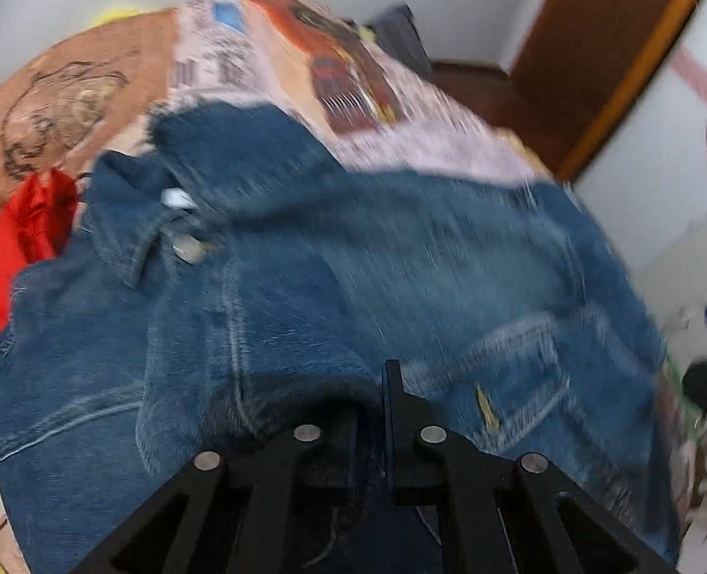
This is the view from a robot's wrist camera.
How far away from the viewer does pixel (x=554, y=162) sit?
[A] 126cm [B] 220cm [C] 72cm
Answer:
[A]
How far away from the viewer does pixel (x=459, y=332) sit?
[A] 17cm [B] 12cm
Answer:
[A]
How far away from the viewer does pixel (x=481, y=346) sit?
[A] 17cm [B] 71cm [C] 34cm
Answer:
[A]
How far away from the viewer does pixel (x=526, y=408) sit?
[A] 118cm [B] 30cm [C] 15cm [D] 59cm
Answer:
[C]
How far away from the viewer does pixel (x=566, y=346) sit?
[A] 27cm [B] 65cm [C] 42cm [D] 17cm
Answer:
[D]
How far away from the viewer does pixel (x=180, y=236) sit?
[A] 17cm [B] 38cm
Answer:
[A]
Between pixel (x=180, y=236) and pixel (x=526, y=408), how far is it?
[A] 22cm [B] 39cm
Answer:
[A]
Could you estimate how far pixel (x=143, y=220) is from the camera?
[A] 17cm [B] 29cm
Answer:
[A]
